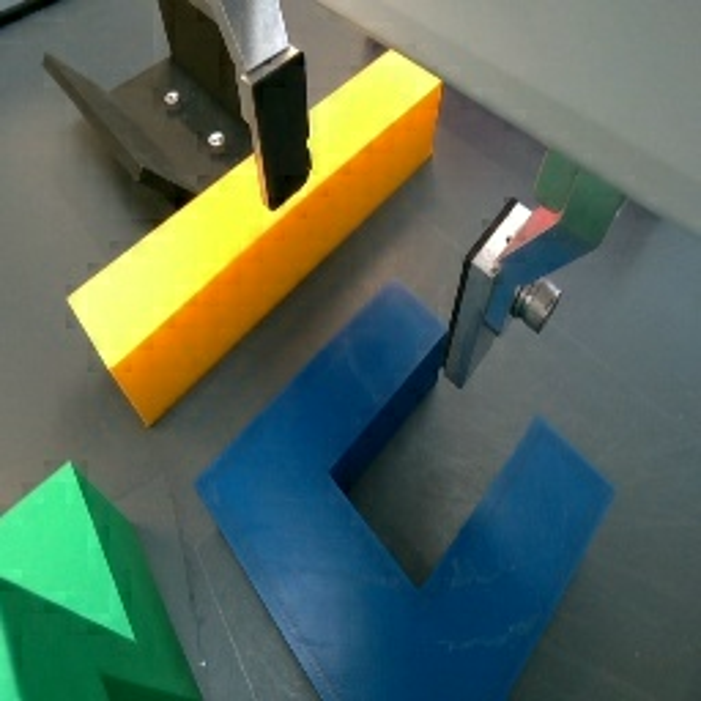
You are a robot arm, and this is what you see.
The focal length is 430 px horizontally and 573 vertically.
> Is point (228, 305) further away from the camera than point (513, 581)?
Yes
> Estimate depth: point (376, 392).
Roughly 6.2 in from the viewpoint.
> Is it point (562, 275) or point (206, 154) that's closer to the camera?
Point (562, 275), I think.
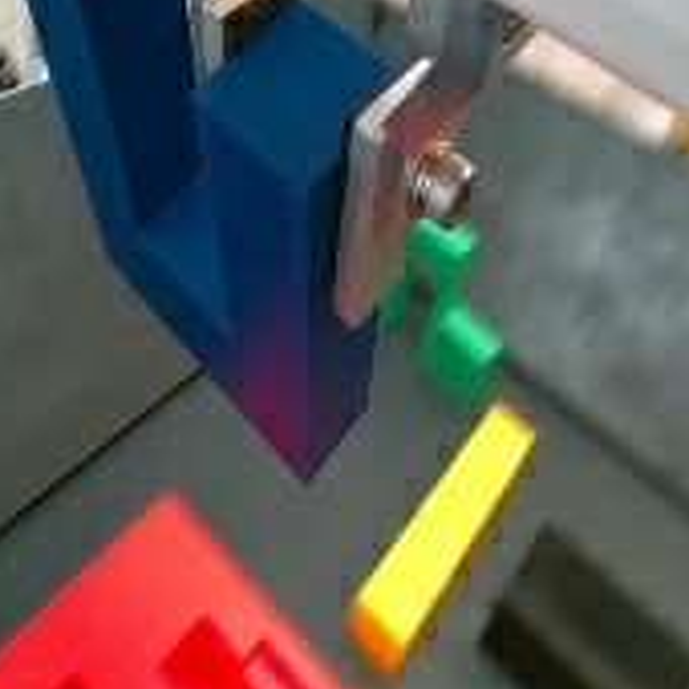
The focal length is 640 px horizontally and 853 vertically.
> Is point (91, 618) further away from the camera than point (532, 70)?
No
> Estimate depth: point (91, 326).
Roughly 18.3 in from the viewpoint.
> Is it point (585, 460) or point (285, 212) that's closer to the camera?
Point (285, 212), I think.
